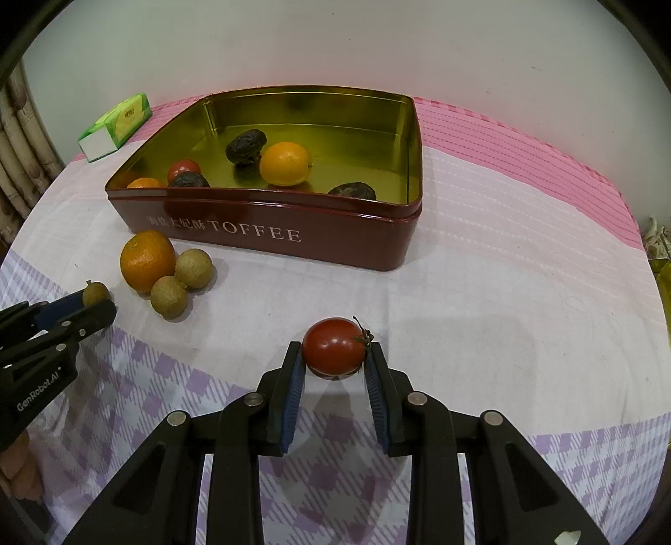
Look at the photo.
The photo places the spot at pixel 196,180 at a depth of 6.4 in.
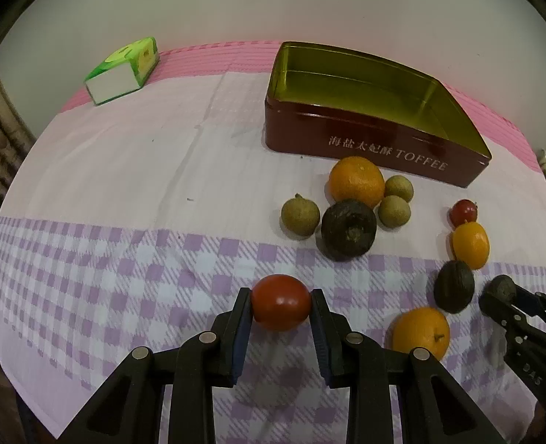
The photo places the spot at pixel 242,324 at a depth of 3.4 in.
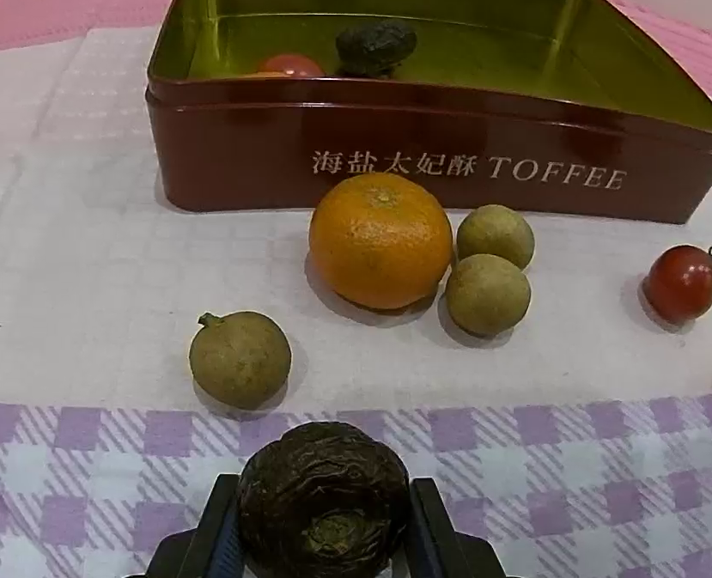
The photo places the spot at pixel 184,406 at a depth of 5.4 in.
